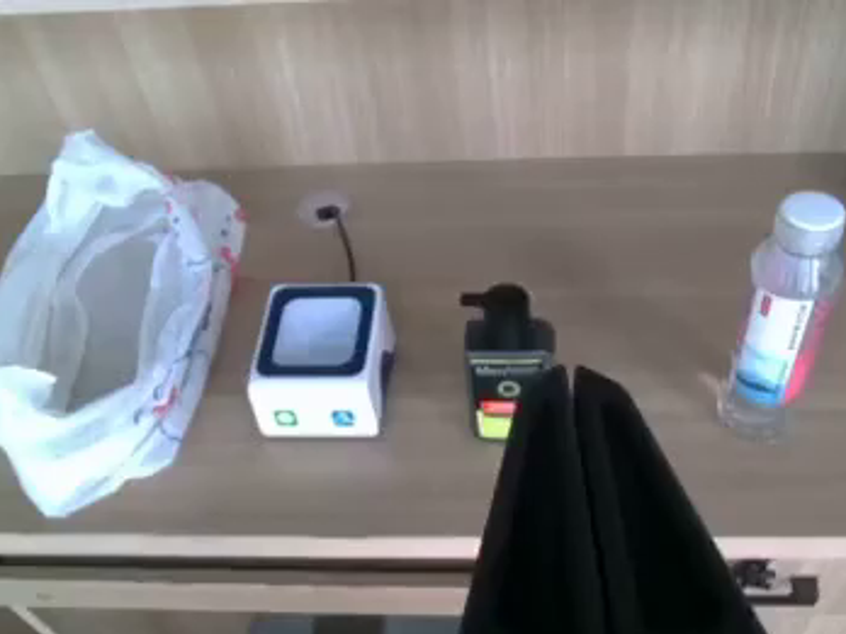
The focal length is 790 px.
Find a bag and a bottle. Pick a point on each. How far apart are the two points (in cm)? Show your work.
Bag: at (100, 324), depth ≈ 71.6 cm
Bottle: at (798, 265), depth ≈ 50.9 cm
Gap in the image plane ≈ 55.7 cm
Depth gap = 71.6 - 50.9 = 20.7 cm
Distance = √(gap in the image plane² + depth gap²) = √(55.7² + 20.7²) = 59.4 cm
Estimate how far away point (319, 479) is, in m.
0.61
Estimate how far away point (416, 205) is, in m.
0.82
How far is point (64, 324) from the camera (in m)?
0.71
